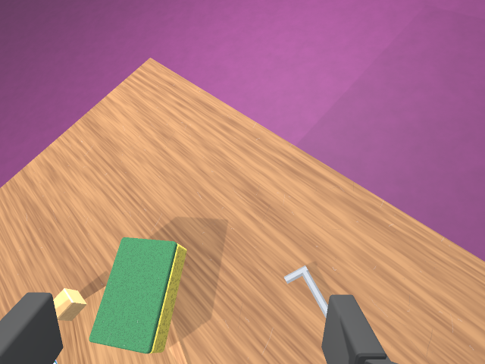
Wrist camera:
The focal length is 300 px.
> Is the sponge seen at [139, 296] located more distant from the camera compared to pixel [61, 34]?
No.
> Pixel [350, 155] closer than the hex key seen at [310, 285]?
No.
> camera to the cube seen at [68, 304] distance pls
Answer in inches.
Somewhere near 12.8 in.
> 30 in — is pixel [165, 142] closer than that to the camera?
Yes.
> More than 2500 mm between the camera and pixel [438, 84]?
No.
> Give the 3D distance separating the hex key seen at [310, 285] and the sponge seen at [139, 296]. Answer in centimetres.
About 17.2 cm apart.
